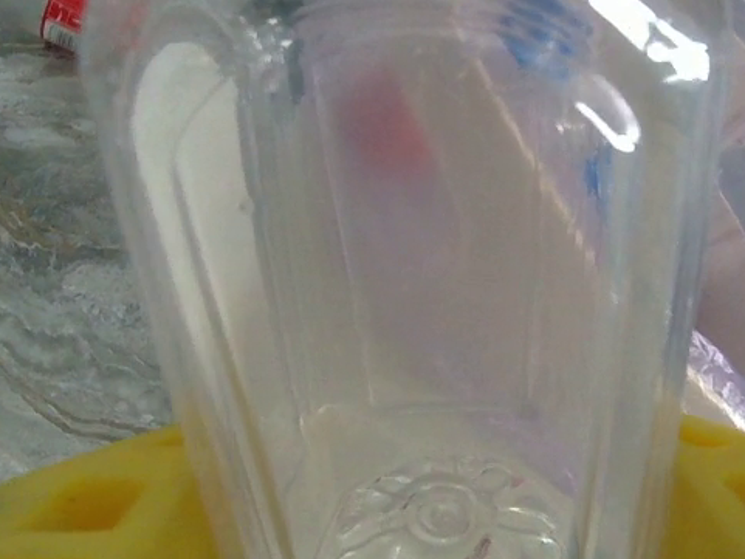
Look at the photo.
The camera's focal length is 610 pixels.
> For the TCP to reach the red label at pixel (67,0), what translation is needed in the TCP frame?
Left by 23.5 centimeters; up by 3.1 centimeters; forward by 33.5 centimeters
